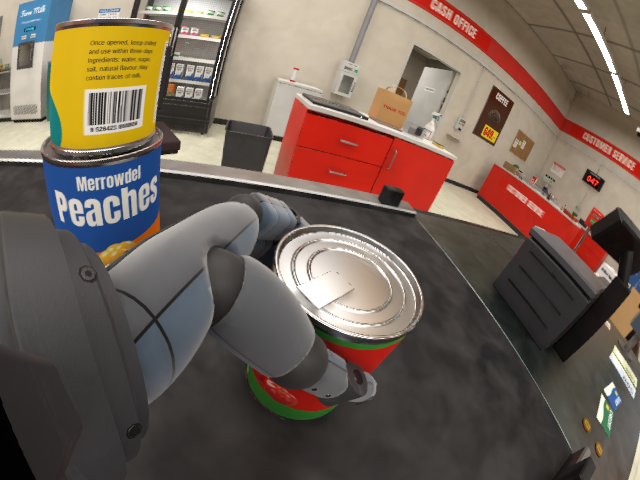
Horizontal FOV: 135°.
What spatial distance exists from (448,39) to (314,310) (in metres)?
5.04

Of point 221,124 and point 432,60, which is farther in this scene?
point 432,60

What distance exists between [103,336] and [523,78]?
265.07 inches

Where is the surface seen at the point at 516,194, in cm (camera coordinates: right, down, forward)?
(379.4, -87.8, 423.5)

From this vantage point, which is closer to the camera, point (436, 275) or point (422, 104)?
point (436, 275)

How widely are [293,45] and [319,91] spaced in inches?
32.65

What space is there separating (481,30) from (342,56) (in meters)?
2.76

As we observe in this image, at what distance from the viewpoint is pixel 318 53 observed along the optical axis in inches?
125.56

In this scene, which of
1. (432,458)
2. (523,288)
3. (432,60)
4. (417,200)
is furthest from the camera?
(432,60)

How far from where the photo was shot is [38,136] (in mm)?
1787

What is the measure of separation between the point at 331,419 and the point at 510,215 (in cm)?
562.2

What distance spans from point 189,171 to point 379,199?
0.33 metres

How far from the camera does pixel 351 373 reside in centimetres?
10.0

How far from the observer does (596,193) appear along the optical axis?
13.277ft

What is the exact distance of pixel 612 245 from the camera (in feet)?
0.74

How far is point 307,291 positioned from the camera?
10.9 centimetres

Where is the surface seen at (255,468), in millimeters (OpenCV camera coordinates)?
(-39, 139, 120)

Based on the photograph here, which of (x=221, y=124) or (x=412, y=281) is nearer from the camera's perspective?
(x=412, y=281)

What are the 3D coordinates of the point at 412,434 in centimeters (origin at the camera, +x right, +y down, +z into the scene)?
(7.2, 15.2, 16.5)

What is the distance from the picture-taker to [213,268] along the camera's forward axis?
0.222ft

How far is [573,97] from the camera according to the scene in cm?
431.0

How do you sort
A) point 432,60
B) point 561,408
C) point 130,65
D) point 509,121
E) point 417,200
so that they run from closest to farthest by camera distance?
1. point 130,65
2. point 561,408
3. point 417,200
4. point 509,121
5. point 432,60

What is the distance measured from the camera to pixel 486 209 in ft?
15.36
